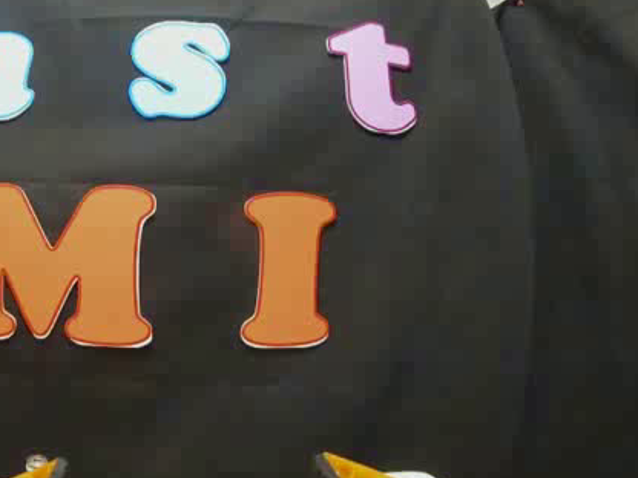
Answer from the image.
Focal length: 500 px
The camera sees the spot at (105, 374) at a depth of 74.6 cm.
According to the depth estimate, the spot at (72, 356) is 73.2 cm from the camera.
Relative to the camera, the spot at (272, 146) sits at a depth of 87.2 cm.
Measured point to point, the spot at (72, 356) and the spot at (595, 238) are 104.5 cm apart.
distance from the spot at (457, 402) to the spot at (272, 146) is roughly 68.5 cm
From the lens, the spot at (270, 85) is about 89.0 cm away.
